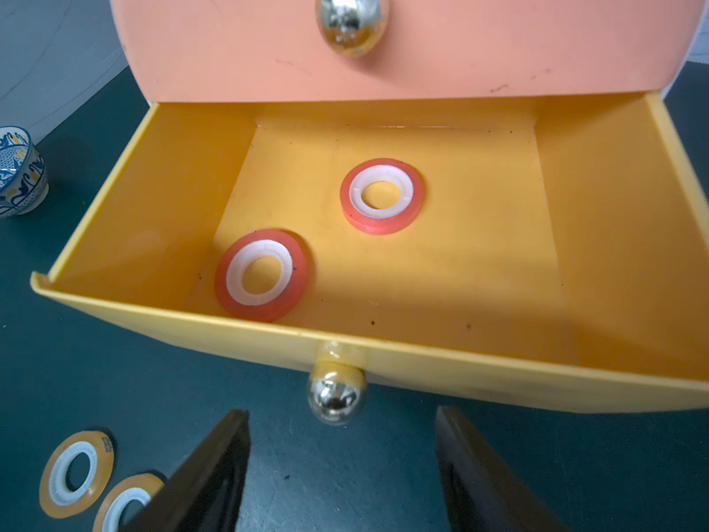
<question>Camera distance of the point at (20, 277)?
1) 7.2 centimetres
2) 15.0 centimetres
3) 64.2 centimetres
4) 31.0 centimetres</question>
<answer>4) 31.0 centimetres</answer>
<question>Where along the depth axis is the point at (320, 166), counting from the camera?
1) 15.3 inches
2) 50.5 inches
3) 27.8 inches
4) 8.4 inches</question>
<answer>4) 8.4 inches</answer>
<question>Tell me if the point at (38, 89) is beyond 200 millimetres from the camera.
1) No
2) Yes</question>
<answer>2) Yes</answer>
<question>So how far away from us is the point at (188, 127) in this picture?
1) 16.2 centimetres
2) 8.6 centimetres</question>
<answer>1) 16.2 centimetres</answer>
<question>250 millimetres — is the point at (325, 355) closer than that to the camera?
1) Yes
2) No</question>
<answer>1) Yes</answer>
